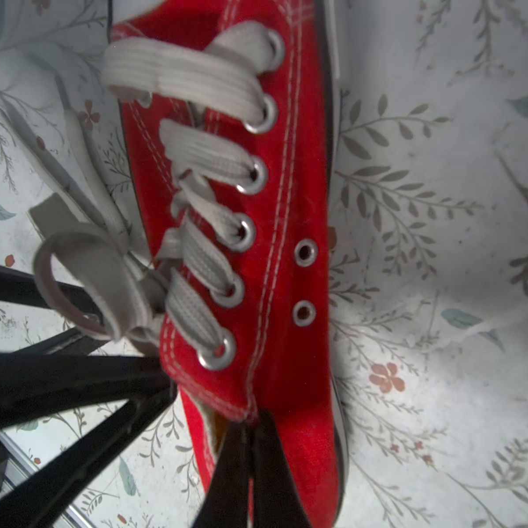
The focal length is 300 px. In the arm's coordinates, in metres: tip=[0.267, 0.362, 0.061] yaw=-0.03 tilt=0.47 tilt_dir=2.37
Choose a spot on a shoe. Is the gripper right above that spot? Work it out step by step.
Shoe: pixel (216, 74)
Going straight down, the gripper lands at: (294, 355)
Offset right in the image ≈ -0.009 m
Offset up in the image ≈ 0.097 m
Image right, in the arm's axes = (cos(yaw), sin(yaw)) = (cos(-0.03), sin(-0.03)) = (1.000, -0.030)
Image up, in the arm's axes = (-sin(yaw), cos(yaw)) = (0.030, 1.000)
Move = offset right * image right + offset up * image up = -0.009 * (1.000, -0.030) + 0.097 * (0.030, 1.000) = (-0.006, 0.097) m
Goal = tip + move = (0.267, 0.362) + (-0.006, 0.097) = (0.261, 0.459) m
Length of the move = sqrt((-0.006)^2 + 0.097^2) = 0.097 m
Lined up (within 0.02 m)? 0.097 >= 0.02, so no
